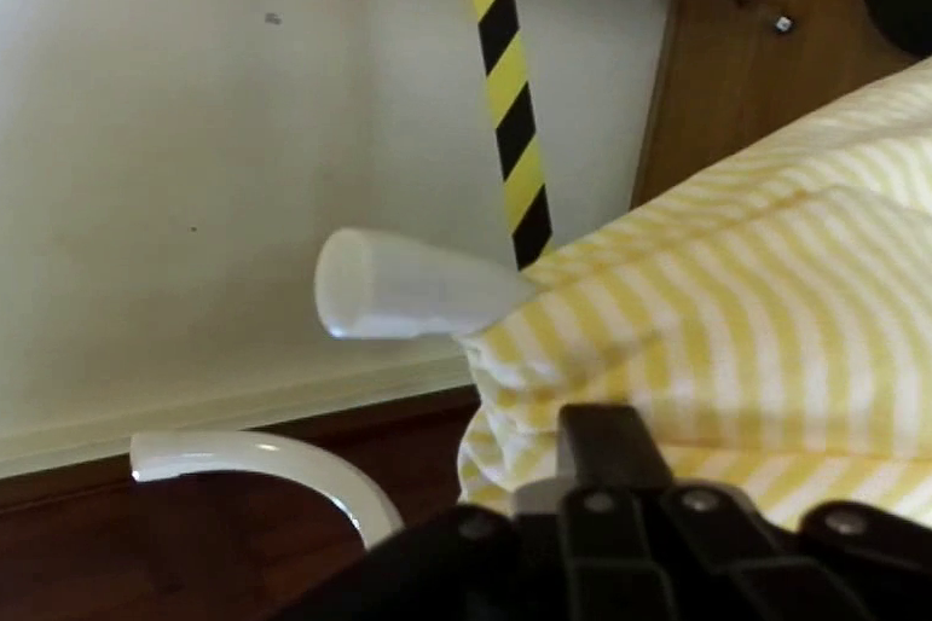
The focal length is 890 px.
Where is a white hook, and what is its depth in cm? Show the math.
Pixel: (415, 286)
Opposite edges: (424, 243), (424, 336)
Size in pixels = 336 - 243 = 93 px
Real size ≈ 1.6 cm
Distance = focal length · real size / size in pixels = 890 · 1.6 / 93 = 15.3 cm
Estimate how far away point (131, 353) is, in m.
1.53
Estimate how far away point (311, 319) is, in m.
1.70
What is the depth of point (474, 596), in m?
0.11
